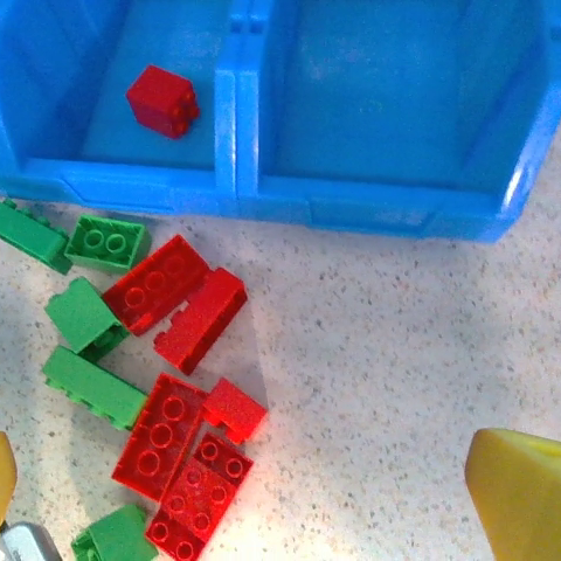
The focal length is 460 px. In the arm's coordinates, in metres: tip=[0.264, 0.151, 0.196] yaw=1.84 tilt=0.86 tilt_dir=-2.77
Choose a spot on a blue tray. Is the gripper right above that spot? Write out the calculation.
Blue tray: at (236, 117)
Going straight down, the gripper lands at: (275, 468)
Offset right in the image ≈ -0.009 m
Offset up in the image ≈ 0.167 m
Image right, in the arm's axes = (cos(yaw), sin(yaw)) = (cos(1.84), sin(1.84)) = (-0.266, 0.964)
Image up, in the arm's axes = (-sin(yaw), cos(yaw)) = (-0.964, -0.266)
Move = offset right * image right + offset up * image up = -0.009 * (-0.266, 0.964) + 0.167 * (-0.964, -0.266) = (-0.159, -0.053) m
Goal = tip + move = (0.264, 0.151) + (-0.159, -0.053) = (0.105, 0.098) m
Distance to move = sqrt((-0.159)^2 + (-0.053)^2) = 0.168 m
Lined up (within 0.02 m)? 0.168 >= 0.02, so no
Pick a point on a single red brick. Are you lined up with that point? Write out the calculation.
Single red brick: at (163, 98)
Going straight down, the gripper lands at: (275, 468)
Offset right in the image ≈ -0.068 m
Offset up in the image ≈ 0.243 m
Image right, in the arm's axes = (cos(yaw), sin(yaw)) = (cos(1.84), sin(1.84)) = (-0.266, 0.964)
Image up, in the arm's axes = (-sin(yaw), cos(yaw)) = (-0.964, -0.266)
Move = offset right * image right + offset up * image up = -0.068 * (-0.266, 0.964) + 0.243 * (-0.964, -0.266) = (-0.216, -0.130) m
Goal = tip + move = (0.264, 0.151) + (-0.216, -0.130) = (0.048, 0.021) m
Distance to move = sqrt((-0.216)^2 + (-0.130)^2) = 0.252 m
Lined up (within 0.02 m)? 0.252 >= 0.02, so no
